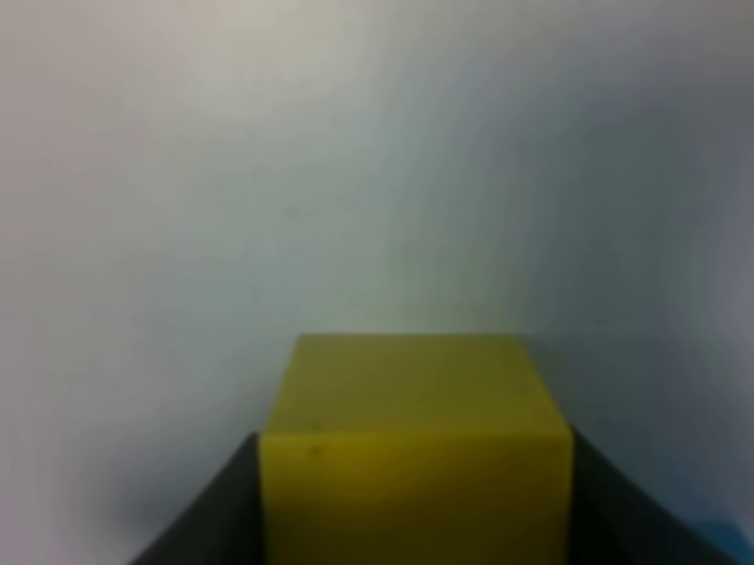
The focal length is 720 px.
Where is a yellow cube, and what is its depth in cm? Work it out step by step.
Location: (412, 450)
Edge pixels: (260, 450), (571, 450)
Apparent span = 571 - 260 = 311 px
Actual span ≈ 4.2 cm
Distance from the camera = focal length * actual span / apparent span = 720 * 4.2 / 311 = 9.7 cm
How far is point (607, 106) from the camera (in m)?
0.12
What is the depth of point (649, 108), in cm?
12.3
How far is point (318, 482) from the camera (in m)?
0.10
